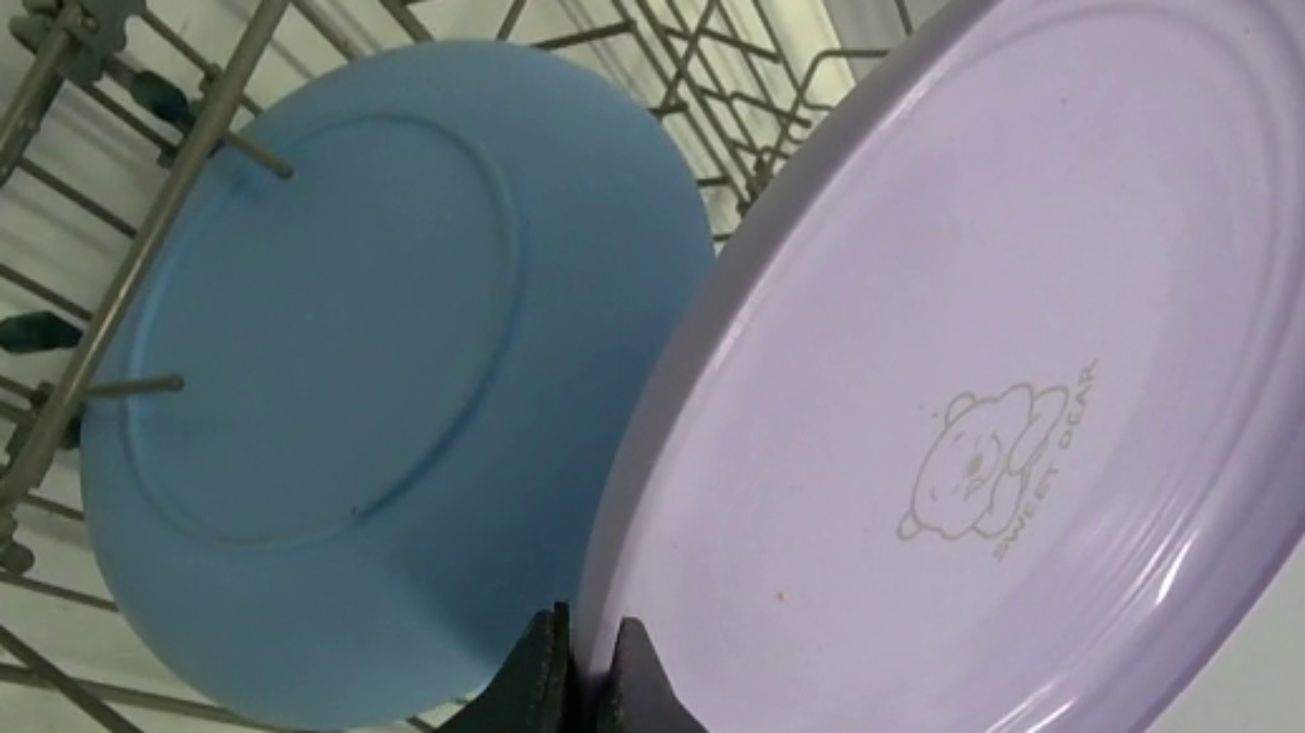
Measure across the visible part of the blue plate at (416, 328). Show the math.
Physical size ≈ 18.2 cm
Opposite edges: (240, 712), (518, 47)
Apparent size = √((518 − 240)² + (712 − 47)²) = 721 px
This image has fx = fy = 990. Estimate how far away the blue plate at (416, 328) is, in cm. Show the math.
Depth = focal length × physical size ÷ apparent size = 990 × 18.2 ÷ 721 = 25.0 cm
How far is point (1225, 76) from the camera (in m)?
0.153
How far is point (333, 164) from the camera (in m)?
0.258
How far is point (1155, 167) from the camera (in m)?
0.161
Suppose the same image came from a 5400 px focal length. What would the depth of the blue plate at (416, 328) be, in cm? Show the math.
Depth = focal length × physical size ÷ apparent size = 5400 × 18.2 ÷ 721 = 136.3 cm
